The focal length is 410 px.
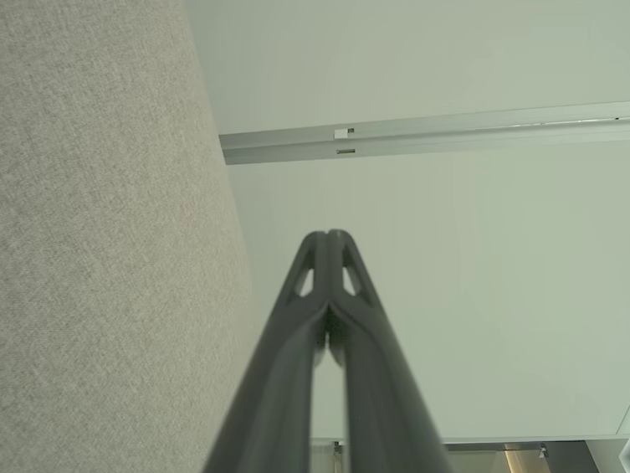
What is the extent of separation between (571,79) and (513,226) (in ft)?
0.953

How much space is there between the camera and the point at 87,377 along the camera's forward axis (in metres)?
0.209

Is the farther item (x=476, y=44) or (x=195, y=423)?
(x=476, y=44)

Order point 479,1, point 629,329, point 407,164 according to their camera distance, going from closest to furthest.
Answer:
point 479,1, point 407,164, point 629,329

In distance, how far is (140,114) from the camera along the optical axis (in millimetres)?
260

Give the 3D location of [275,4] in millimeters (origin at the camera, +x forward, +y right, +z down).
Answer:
(625, -60, -368)

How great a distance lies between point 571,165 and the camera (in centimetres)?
72.2

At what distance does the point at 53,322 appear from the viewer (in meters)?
0.188

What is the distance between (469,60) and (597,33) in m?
0.189

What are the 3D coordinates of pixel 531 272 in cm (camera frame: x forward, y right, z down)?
(86.2, 46.4, 7.5)

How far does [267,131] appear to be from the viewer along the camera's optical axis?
2.455 ft

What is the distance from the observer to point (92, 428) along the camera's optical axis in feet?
0.694

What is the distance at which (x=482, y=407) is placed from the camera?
1103 mm

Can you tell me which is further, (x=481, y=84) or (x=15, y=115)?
(x=481, y=84)

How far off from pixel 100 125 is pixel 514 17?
0.626 m

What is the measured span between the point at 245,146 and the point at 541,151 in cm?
53.9

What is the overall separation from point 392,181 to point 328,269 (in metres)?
0.719

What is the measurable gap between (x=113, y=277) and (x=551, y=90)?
0.704 m

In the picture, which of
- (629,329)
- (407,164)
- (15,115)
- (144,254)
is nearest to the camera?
(15,115)

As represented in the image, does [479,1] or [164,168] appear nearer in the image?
[164,168]

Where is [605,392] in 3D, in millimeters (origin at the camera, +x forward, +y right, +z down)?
(1046, 756, 404)

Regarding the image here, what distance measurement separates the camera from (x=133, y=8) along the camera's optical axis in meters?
0.255

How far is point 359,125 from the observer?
28.62 inches
